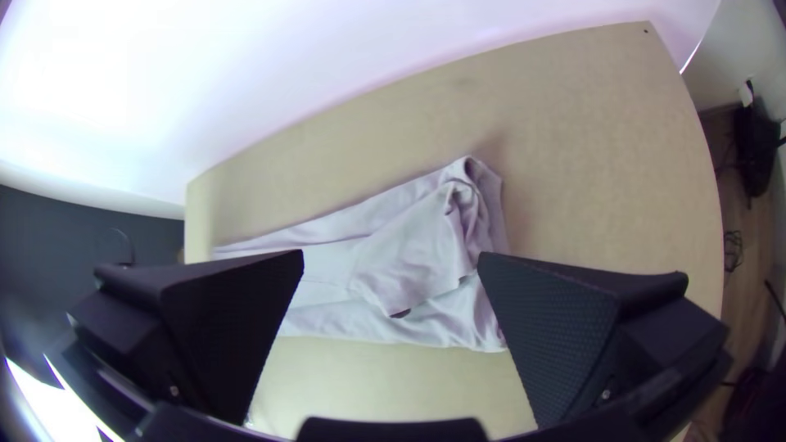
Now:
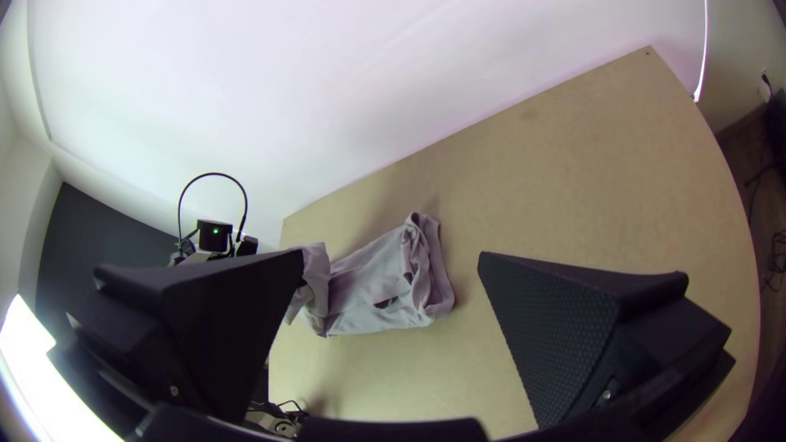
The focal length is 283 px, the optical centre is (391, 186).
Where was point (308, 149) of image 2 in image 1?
[184, 120]
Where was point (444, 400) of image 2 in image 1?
[356, 417]
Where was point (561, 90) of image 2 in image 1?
[513, 52]
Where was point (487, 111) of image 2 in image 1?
[402, 69]
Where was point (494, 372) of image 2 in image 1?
[402, 403]
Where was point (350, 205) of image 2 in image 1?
[240, 178]
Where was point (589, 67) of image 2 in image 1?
[559, 27]
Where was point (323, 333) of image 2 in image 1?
hidden
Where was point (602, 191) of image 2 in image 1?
[553, 217]
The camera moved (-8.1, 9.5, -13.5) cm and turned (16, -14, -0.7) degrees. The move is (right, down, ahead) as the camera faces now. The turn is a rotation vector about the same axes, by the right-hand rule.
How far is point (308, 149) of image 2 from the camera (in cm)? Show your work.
In image 1: (184, 120)
Lens distortion: too large to triangulate
Estimated depth ≈ 67.2 cm
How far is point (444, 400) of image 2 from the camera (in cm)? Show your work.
In image 1: (356, 417)
Lens distortion: too large to triangulate
Estimated depth ≈ 36.2 cm
